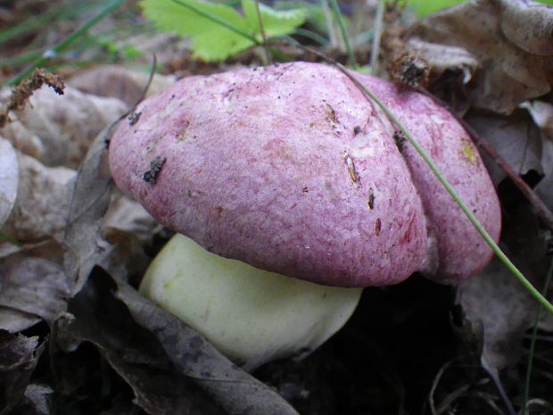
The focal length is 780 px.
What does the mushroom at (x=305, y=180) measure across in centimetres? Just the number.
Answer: 9.0
